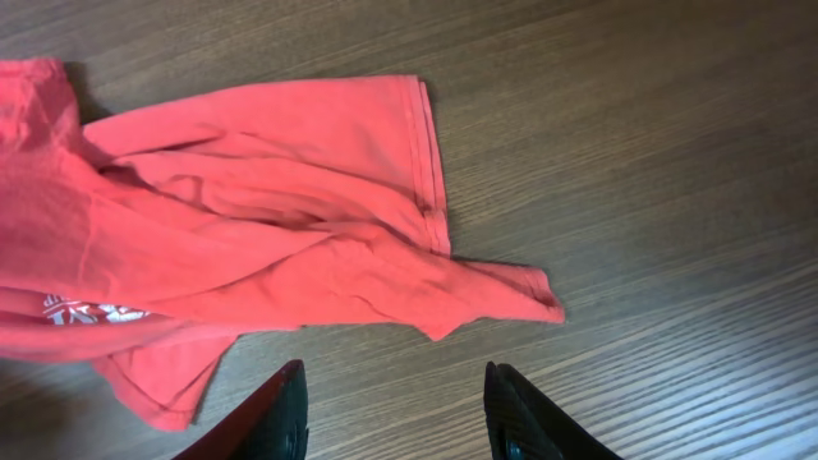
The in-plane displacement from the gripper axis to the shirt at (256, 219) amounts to 4.6 in to the left and 2.2 in down.
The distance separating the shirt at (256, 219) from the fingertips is 10.2 in.
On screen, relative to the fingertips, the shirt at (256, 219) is higher.
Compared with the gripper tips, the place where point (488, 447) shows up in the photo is lower.
